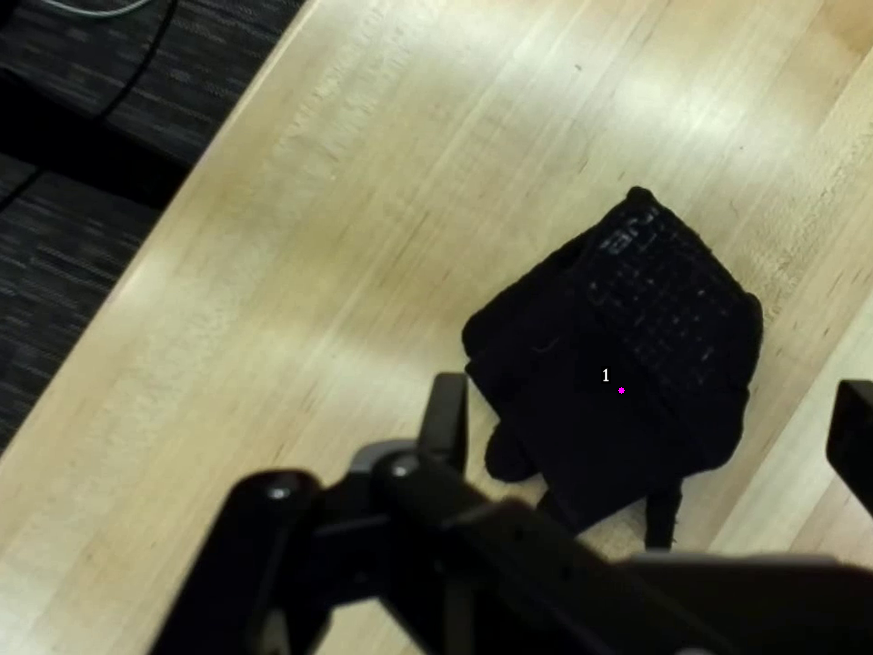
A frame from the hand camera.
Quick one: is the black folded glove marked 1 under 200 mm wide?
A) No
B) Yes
B) Yes

